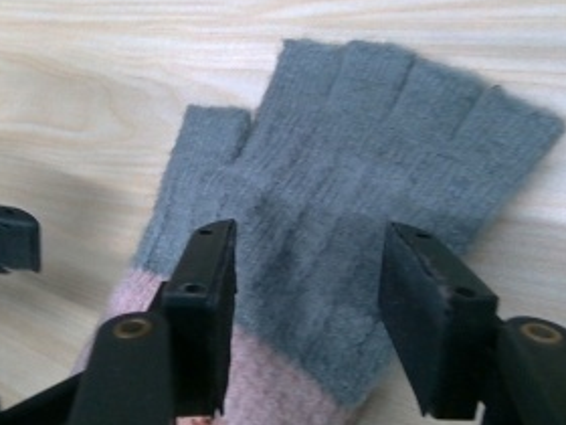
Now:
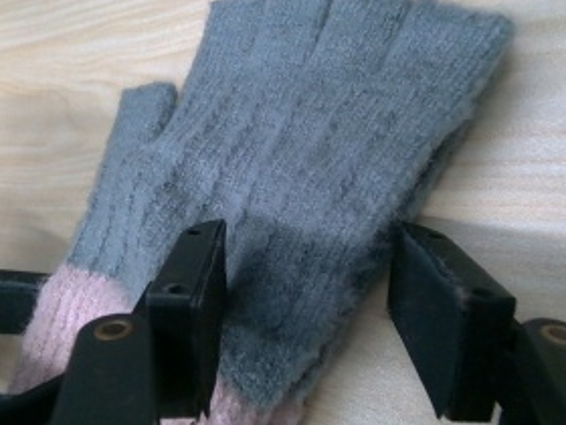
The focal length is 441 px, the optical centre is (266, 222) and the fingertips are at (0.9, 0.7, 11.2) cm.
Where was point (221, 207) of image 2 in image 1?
[304, 234]
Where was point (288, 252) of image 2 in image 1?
[373, 282]
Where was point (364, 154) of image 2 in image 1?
[443, 210]
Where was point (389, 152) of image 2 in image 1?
[463, 211]
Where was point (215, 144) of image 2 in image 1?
[299, 177]
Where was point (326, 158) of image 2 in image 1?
[407, 207]
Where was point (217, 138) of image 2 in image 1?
[300, 172]
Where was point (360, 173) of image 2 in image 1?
[440, 224]
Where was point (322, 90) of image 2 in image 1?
[400, 146]
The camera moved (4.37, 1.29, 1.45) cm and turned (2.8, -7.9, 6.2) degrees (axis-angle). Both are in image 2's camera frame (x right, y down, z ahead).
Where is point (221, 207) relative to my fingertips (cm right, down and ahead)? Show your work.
Match in image 1: (304, 234)
Lens distortion: small
Corrected for the turn = (304, 234) rotated by (-2.8, 7.9, -6.2) degrees = (369, 248)
Parallax in x = 369 − 221 = 148 px
Pixels from centre = 369 − 266 = 103 px
Depth = (focal length × move right − pixels from centre × move ahead) / parallax = (441 × 4.37 − 103 × 1.45) / 148 = (1927.17 − 149.35) / 148 = 1777.82 / 148 = 12.0 cm
Right of the camera = (x − centre x) × depth / focal length = (221 − 266) × 12.0 / 441 = -1.2 cm
Down from the camera = (y − centre y) × depth / focal length = (207 − 222) × 12.0 / 441 = -0.4 cm
From the fingertips = (right, down, depth) − fingertips = (-1.2, -0.4, 12.0) − (0.9, 0.7, 11.2) = (-2.1, -1.1, 0.8) cm
Between the fingers? maybe
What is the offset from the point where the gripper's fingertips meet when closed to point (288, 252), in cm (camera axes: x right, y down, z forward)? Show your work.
Match in image 1: (373, 282)
Lens distortion: small
Corrected for the turn = (373, 282) rotated by (-2.8, 7.9, -6.2) degrees = (449, 291)
Parallax in x = 449 − 288 = 161 px
Pixels from centre = 449 − 266 = 183 px
Depth = (focal length × move right − pixels from centre × move ahead) / parallax = (441 × 4.37 − 183 × 1.45) / 161 = (1927.17 − 265.35) / 161 = 1661.82 / 161 = 10.3 cm
Right of the camera = (x − centre x) × depth / focal length = (288 − 266) × 10.3 / 441 = 0.5 cm
Down from the camera = (y − centre y) × depth / focal length = (252 − 222) × 10.3 / 441 = 0.7 cm
From the fingertips = (right, down, depth) − fingertips = (0.5, 0.7, 10.3) − (0.9, 0.7, 11.2) = (-0.4, 0.0, -0.9) cm
Between the fingers? yes
